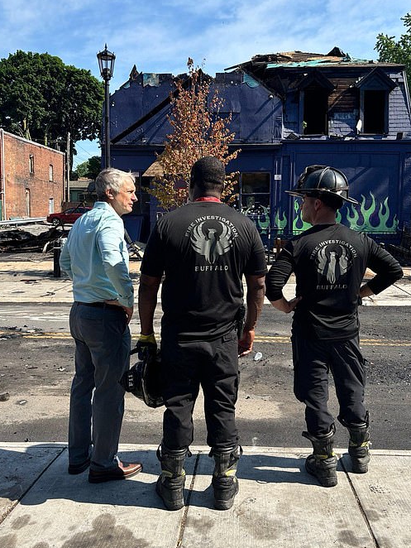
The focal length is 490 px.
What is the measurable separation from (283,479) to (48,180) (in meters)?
50.8

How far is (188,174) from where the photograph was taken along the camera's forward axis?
15.8m

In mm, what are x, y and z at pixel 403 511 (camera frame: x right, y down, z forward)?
(1203, 1442, 2987)

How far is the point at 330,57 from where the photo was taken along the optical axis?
24.1m

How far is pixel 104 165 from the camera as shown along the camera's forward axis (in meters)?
15.4

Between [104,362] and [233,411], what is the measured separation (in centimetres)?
87

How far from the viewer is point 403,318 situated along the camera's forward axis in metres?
9.41

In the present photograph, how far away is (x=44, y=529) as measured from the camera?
2.86 meters

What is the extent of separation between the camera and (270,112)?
2055cm

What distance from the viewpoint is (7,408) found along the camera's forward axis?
4984mm

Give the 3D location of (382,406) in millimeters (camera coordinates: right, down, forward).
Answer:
(1812, 1350, 5013)

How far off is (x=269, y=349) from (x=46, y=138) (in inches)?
2434

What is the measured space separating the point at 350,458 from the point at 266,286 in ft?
4.63

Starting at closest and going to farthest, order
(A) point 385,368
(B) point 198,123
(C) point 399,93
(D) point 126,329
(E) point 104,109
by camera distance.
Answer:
1. (D) point 126,329
2. (A) point 385,368
3. (E) point 104,109
4. (B) point 198,123
5. (C) point 399,93

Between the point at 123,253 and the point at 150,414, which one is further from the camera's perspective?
the point at 150,414

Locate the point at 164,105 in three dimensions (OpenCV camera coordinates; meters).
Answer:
(-1.69, -7.06, 20.67)

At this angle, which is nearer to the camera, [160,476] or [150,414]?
[160,476]

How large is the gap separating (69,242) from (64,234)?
20.5 metres

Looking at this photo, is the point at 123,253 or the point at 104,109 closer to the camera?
the point at 123,253

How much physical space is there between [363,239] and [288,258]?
0.57 metres

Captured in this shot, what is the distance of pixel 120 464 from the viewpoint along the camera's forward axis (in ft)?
11.4

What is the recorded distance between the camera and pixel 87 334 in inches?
125

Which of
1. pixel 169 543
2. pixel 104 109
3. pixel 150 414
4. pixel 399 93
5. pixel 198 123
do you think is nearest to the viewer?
pixel 169 543
